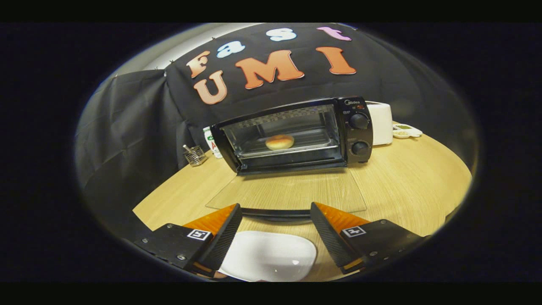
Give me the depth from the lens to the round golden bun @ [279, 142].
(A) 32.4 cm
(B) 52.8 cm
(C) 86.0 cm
(A) 32.4 cm
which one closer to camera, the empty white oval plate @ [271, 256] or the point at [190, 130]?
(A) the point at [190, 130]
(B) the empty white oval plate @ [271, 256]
(B) the empty white oval plate @ [271, 256]
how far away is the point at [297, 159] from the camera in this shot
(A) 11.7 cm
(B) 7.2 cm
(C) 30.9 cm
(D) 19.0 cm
(C) 30.9 cm
